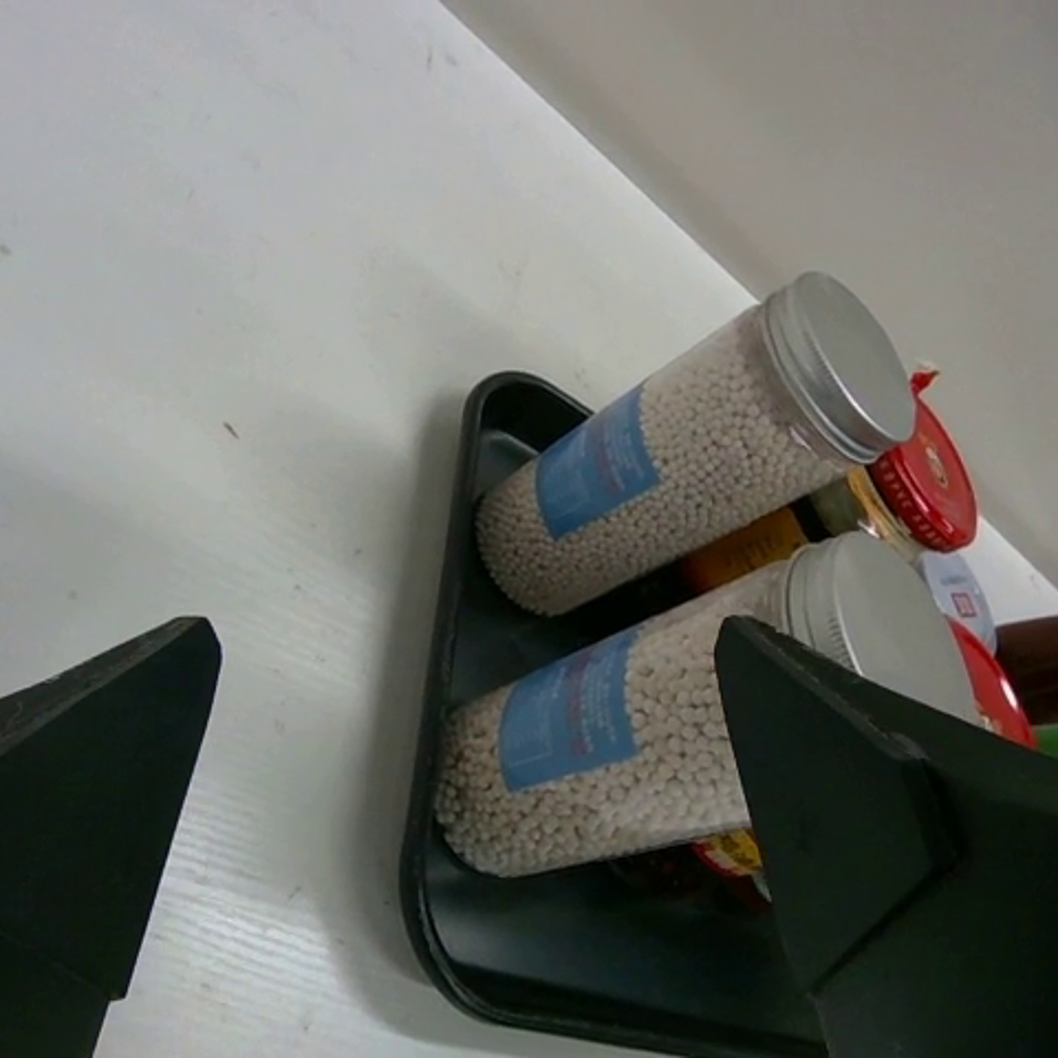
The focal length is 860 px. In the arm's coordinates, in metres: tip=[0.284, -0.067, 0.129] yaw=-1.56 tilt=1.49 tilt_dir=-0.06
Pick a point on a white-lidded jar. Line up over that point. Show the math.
White-lidded jar: at (794, 395)
Spot straight below the gripper: (183, 795)
Gap right in the picture ≈ 0.095 m
Gap up in the picture ≈ 0.095 m
Picture right, in the arm's axes = (cos(yaw), sin(yaw)) = (cos(-1.56), sin(-1.56)) = (0.011, -1.000)
Picture up, in the arm's axes = (-sin(yaw), cos(yaw)) = (1.000, 0.011)
Move = gap right · picture right + gap up · picture up = 0.095 · (0.011, -1.000) + 0.095 · (1.000, 0.011) = (0.096, -0.094) m
Target = tip + move = (0.284, -0.067) + (0.096, -0.094) = (0.380, -0.161) m
Distance to move = √(0.096² + (-0.094)²) = 0.134 m
Lined up before moving (within 0.02 m)? 0.134 ≥ 0.02, so no
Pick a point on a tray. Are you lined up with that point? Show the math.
Tray: at (567, 953)
Spot straight below the gripper: (183, 795)
Gap right in the picture ≈ 0.136 m
Gap up in the picture ≈ -0.026 m
Picture right, in the arm's axes = (cos(yaw), sin(yaw)) = (cos(-1.56), sin(-1.56)) = (0.011, -1.000)
Picture up, in the arm's axes = (-sin(yaw), cos(yaw)) = (1.000, 0.011)
Move = gap right · picture right + gap up · picture up = 0.136 · (0.011, -1.000) + (-0.026) · (1.000, 0.011) = (-0.025, -0.136) m
Target = tip + move = (0.284, -0.067) + (-0.025, -0.136) = (0.259, -0.203) m
Distance to move = √((-0.025)² + (-0.136)²) = 0.138 m
Lined up (within 0.02 m)? 0.138 ≥ 0.02, so no
